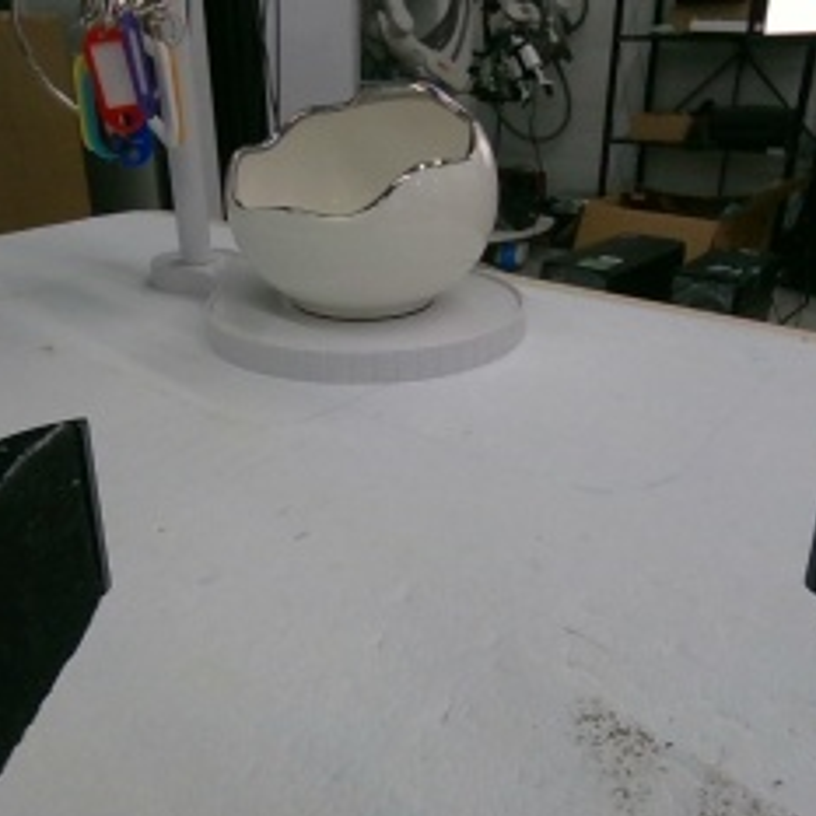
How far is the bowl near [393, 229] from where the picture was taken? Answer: The camera is 321 millimeters from the bowl near [393, 229].
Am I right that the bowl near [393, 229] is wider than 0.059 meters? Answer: yes
